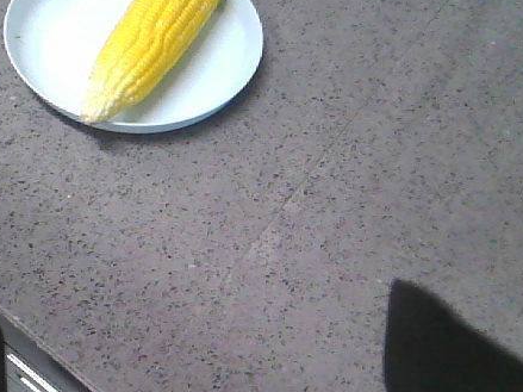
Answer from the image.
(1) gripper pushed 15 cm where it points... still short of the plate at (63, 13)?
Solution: Yes
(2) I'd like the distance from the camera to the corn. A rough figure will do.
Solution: Approx. 41 cm
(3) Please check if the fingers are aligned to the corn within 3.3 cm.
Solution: No
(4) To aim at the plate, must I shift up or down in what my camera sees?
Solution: Up
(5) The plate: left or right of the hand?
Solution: Left
